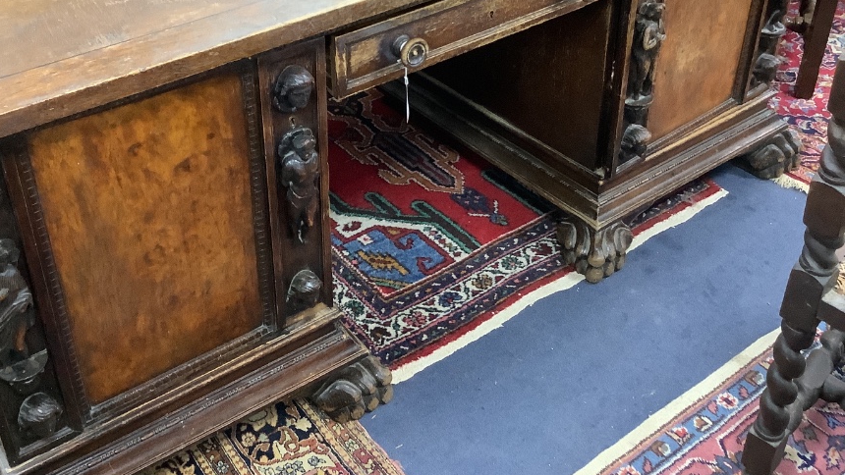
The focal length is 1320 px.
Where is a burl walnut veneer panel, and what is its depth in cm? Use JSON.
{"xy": [153, 230], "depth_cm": 211.0}
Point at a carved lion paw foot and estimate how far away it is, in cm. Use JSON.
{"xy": [355, 391], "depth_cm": 243.5}
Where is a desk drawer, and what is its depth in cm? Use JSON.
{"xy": [474, 19], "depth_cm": 227.0}
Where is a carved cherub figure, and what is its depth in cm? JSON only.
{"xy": [3, 298], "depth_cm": 197.5}
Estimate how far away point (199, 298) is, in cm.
222.2
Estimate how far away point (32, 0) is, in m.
2.072
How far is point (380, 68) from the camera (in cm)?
220.8
